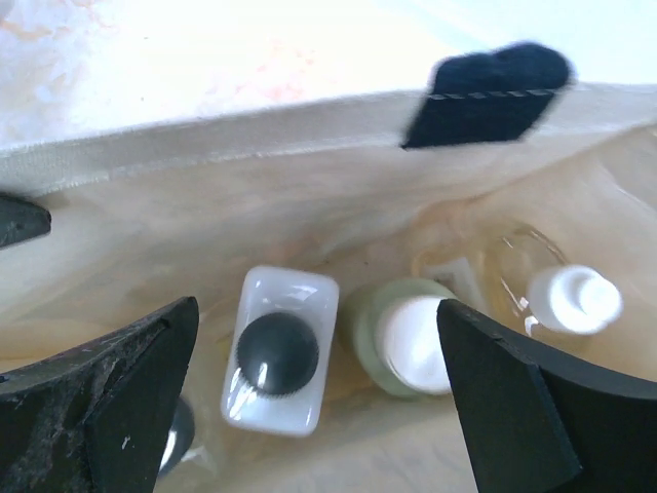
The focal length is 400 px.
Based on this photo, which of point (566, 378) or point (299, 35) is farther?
point (299, 35)

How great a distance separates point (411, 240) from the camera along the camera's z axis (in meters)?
0.363

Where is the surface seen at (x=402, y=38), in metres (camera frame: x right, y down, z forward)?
(0.072, -0.205, 0.387)

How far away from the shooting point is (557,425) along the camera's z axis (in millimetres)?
75

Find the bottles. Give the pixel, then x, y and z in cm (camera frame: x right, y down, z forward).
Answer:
(279, 350), at (-2.0, 4.1, 16.2)

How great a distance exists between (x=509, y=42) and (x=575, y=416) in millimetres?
425

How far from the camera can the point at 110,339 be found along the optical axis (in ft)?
0.332

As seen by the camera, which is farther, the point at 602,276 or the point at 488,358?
the point at 602,276

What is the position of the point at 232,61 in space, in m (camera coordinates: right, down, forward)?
(-0.088, -0.174, 0.369)

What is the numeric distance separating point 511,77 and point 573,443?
8.9 cm

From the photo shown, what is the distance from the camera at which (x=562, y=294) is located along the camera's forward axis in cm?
18.1

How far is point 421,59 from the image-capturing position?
15.21 inches

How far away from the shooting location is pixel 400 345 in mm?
197

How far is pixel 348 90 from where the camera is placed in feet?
1.235

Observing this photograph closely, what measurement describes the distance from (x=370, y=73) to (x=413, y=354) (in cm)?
28.5

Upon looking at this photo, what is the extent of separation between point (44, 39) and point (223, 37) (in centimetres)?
15.7

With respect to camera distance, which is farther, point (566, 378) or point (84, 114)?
point (84, 114)

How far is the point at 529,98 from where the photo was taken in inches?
4.47
